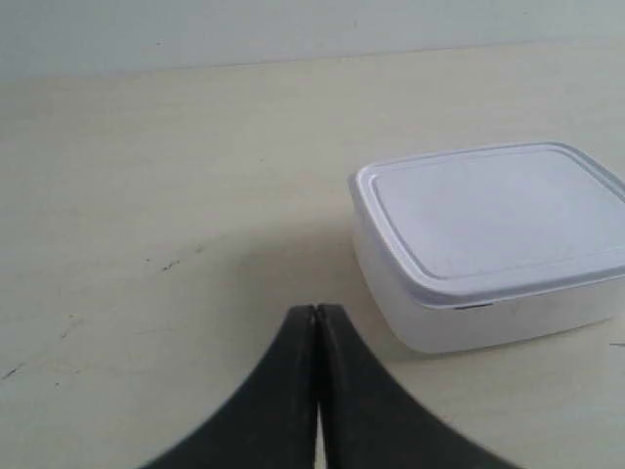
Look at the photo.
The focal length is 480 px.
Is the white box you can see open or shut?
The white box appears to be shut.

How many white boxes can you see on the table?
Just one

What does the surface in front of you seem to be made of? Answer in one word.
Wood

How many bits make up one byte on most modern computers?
Eight bits

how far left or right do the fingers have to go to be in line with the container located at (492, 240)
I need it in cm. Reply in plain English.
Approximately 10.7cm to the right.

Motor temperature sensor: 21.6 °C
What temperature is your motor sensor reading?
21.6 °C

